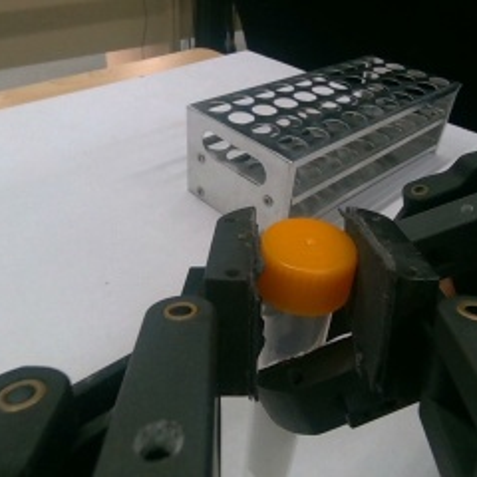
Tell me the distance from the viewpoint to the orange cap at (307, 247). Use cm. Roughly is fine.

10

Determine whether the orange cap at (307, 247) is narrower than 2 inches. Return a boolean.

True

